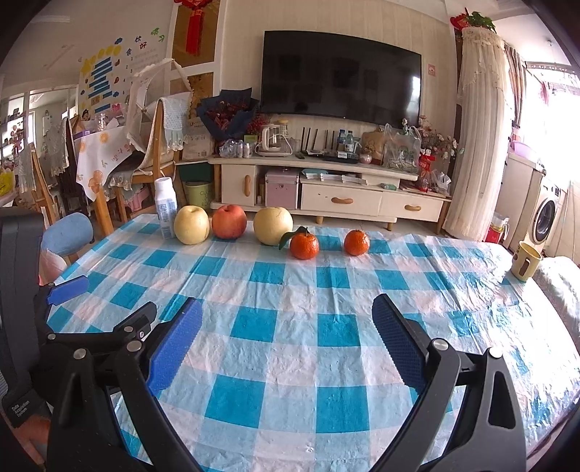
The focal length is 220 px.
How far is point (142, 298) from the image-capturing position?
11.51 inches

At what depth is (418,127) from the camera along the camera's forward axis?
1354 millimetres

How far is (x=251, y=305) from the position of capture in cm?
30.9

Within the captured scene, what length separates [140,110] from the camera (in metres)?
1.096

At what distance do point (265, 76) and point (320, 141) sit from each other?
0.661 meters

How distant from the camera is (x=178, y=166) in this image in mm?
1489

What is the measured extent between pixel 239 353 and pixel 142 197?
6.443ft

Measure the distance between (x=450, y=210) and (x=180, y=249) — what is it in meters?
1.795

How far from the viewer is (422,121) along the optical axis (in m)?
1.341

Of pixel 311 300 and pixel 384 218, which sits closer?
pixel 311 300

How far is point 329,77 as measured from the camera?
128.0 centimetres

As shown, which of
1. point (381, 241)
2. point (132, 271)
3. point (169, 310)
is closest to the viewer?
point (169, 310)

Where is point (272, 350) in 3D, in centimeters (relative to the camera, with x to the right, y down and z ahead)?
(-1.7, 13.7, 24.3)

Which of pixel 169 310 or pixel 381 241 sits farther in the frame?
pixel 381 241

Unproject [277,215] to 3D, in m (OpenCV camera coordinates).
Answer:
(-0.017, -0.040, 0.425)

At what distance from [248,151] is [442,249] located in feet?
4.083

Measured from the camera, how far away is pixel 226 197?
4.949 ft

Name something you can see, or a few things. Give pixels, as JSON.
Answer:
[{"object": "yellow mug", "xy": [525, 266]}]
